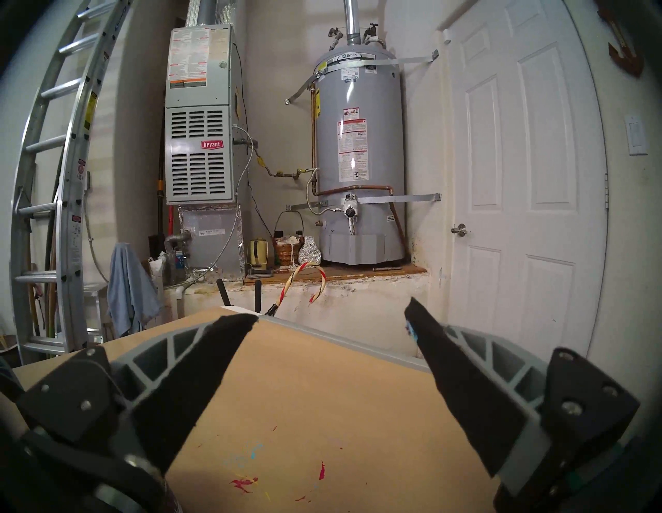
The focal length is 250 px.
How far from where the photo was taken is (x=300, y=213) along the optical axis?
2001 millimetres

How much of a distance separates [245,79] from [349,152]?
120.2 centimetres

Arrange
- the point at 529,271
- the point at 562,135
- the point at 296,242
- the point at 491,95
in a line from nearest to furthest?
the point at 562,135 < the point at 529,271 < the point at 491,95 < the point at 296,242

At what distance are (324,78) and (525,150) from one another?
1.311 meters

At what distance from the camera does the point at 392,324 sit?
157.0cm

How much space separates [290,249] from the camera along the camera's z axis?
1.700 m

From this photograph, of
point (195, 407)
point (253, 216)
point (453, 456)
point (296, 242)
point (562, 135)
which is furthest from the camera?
point (253, 216)

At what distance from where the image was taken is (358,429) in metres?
0.215

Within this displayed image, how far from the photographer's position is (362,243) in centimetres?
156.5

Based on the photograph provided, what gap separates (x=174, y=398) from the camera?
0.061 m

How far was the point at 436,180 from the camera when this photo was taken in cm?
146.9

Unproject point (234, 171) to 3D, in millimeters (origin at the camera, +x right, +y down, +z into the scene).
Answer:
(-498, -427, 1329)

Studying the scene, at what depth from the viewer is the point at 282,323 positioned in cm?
42.8

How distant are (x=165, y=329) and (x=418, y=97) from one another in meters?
1.857

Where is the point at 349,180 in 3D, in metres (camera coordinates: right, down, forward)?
(0.144, -0.444, 1.574)

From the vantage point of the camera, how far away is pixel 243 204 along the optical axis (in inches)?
62.97

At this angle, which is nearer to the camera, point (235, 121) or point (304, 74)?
point (235, 121)

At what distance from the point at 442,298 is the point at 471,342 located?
5.113 feet

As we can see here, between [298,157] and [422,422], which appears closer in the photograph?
[422,422]

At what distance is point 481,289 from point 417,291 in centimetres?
43.1

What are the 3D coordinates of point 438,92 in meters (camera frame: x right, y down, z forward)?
(0.655, -0.928, 1.362)

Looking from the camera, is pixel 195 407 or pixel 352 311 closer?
pixel 195 407

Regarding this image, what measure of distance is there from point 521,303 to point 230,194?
1.476 metres
